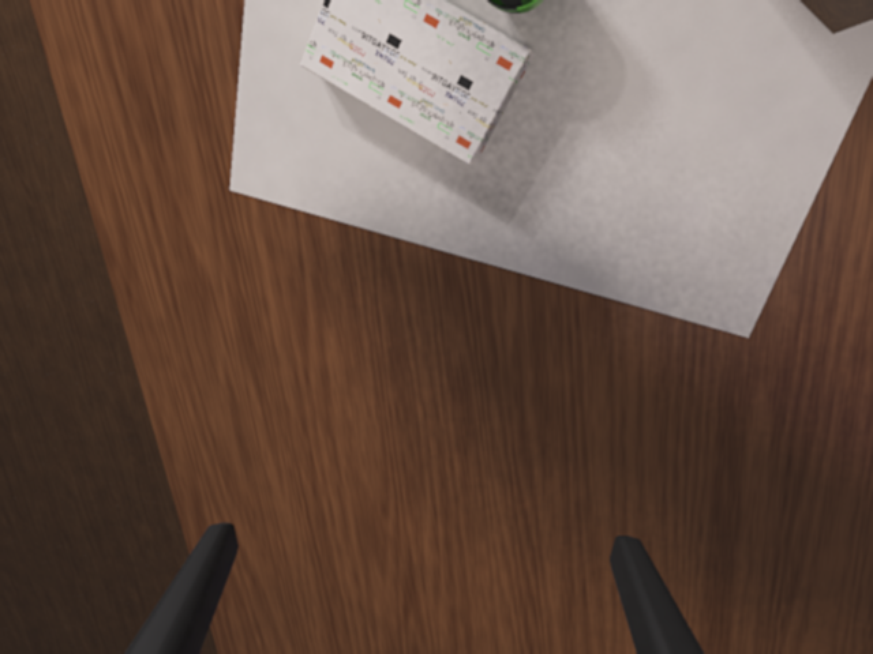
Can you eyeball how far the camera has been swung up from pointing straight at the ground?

24°.

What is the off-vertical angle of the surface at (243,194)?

86°.

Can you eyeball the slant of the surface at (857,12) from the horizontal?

90°.

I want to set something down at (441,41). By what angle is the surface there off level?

0°.

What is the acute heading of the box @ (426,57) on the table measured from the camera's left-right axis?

28°.

